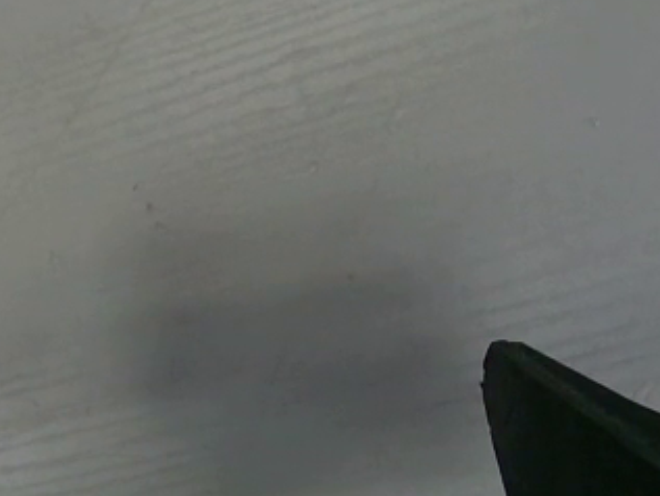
- What distance is the point at (263, 426) from the camera at? Round it. Spell it out.
- Nineteen centimetres
- Would you say the point at (244, 292) lies more than 11 centimetres from where the camera is?
- Yes
- Let me know the depth of the point at (413, 284). Round it. Spell it out.
- Nineteen centimetres
- what is distance of the point at (273, 367) to the camera
Round it. Spell it out.
- Nineteen centimetres
